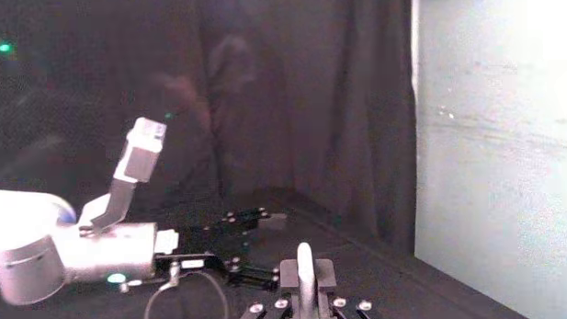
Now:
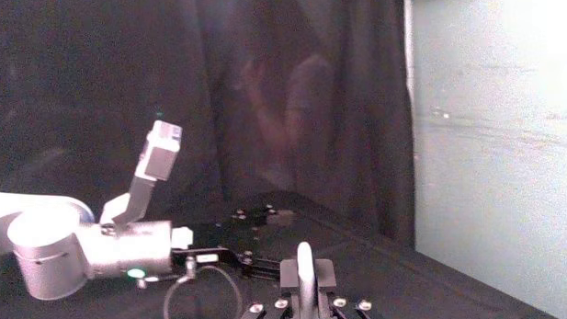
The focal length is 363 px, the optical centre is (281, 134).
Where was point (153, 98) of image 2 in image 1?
[148, 91]
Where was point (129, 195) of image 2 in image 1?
[109, 196]
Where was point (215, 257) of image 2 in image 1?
[201, 263]
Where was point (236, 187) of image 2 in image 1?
[233, 183]
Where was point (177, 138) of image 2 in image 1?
[160, 137]
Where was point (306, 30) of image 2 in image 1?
[308, 24]
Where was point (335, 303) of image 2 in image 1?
on the gripper
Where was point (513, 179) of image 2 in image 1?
[519, 184]
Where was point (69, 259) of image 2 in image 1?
[44, 263]
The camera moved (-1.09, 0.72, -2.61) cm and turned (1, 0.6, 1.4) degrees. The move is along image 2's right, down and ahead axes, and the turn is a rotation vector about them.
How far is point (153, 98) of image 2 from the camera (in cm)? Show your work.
Match in image 1: (148, 91)
Lens distortion: small
Corrected for the turn = (148, 91) rotated by (-1, -0.6, -1.4) degrees = (143, 101)
Disparity in x = 143 − 153 = -10 px
Pixels from centre = 143 − 281 = -138 px
Depth = (focal length × move right − pixels from centre × move ahead) / disparity = (363 × (-1.09) − (-138) × (-2.61)) / (-10) = (-395.67 − 360.18) / (-10) = -755.85 / (-10) = 75.6 cm
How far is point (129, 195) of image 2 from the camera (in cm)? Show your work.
Match in image 1: (109, 196)
Lens distortion: small
Corrected for the turn = (109, 196) rotated by (-1, -0.6, -1.4) degrees = (105, 207)
Disparity in x = 105 − 129 = -24 px
Pixels from centre = 105 − 281 = -176 px
Depth = (focal length × move right − pixels from centre × move ahead) / disparity = (363 × (-1.09) − (-176) × (-2.61)) / (-24) = (-395.67 − 459.36) / (-24) = -855.03 / (-24) = 35.6 cm
